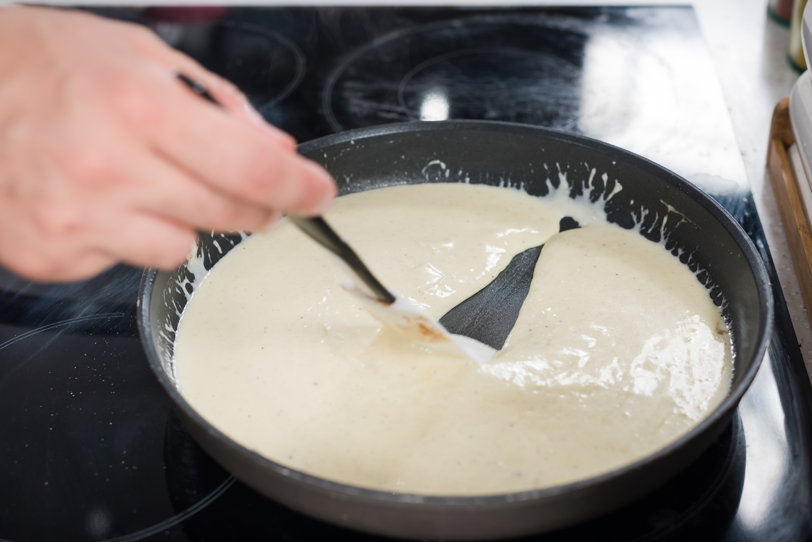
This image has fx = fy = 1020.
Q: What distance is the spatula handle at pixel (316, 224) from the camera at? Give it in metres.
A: 0.403 m
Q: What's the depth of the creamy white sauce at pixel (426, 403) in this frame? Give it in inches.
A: 18.3 in
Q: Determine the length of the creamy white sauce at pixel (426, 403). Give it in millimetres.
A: 263 mm
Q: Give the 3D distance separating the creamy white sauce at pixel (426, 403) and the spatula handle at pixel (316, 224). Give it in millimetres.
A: 109 mm
